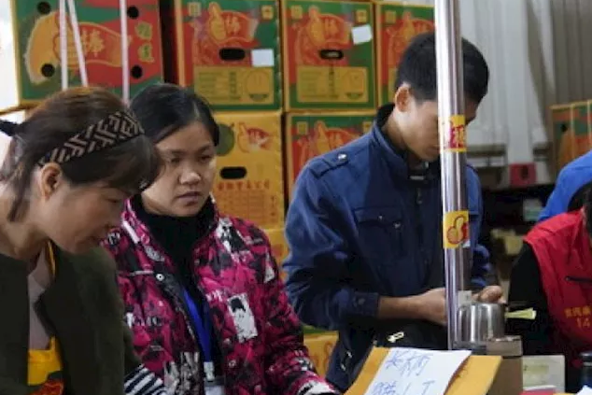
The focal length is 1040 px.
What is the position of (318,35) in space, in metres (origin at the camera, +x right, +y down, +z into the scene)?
(0.08, -0.59, 3.84)

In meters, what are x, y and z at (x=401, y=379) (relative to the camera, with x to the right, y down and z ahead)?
(0.16, 0.28, 1.60)

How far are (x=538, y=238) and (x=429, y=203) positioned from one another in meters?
0.26

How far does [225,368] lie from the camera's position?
186 centimetres

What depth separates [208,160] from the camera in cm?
187

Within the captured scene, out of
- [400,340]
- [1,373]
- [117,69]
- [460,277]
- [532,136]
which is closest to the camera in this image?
[1,373]

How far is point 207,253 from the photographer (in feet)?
6.18

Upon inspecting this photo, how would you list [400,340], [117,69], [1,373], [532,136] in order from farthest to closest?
1. [532,136]
2. [117,69]
3. [400,340]
4. [1,373]

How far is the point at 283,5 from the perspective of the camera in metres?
3.76

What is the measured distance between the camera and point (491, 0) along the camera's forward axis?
5.58 meters

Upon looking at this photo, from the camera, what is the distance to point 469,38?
5.62 metres

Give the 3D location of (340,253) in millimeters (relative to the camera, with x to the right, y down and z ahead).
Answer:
(99, 125, 2300)

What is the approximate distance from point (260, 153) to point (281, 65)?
1.09 ft

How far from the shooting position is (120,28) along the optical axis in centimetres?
350

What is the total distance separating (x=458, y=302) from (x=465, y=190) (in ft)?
0.64

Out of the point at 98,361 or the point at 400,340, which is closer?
the point at 98,361

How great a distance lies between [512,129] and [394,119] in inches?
134

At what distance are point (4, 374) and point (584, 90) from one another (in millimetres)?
5031

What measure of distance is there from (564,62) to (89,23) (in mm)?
3228

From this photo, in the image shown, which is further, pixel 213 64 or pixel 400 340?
pixel 213 64

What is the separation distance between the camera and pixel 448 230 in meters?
1.77

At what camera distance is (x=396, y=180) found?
236 centimetres

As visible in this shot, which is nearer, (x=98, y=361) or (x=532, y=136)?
(x=98, y=361)
